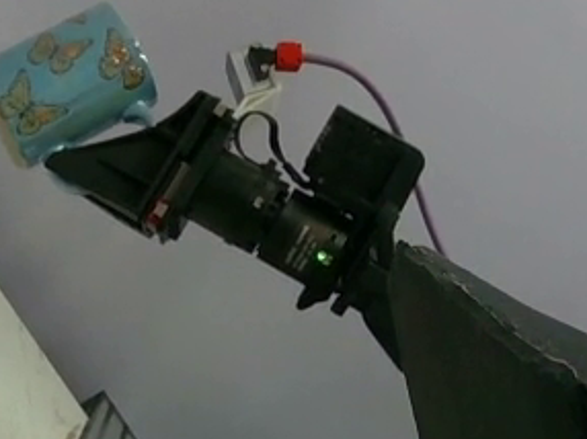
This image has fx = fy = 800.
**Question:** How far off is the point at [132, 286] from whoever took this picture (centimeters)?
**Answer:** 87.1cm.

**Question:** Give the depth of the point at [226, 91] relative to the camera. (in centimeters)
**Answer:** Depth: 81.4cm.

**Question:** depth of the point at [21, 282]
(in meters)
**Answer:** Somewhere near 0.864m.

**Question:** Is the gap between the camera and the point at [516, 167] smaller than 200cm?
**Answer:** yes

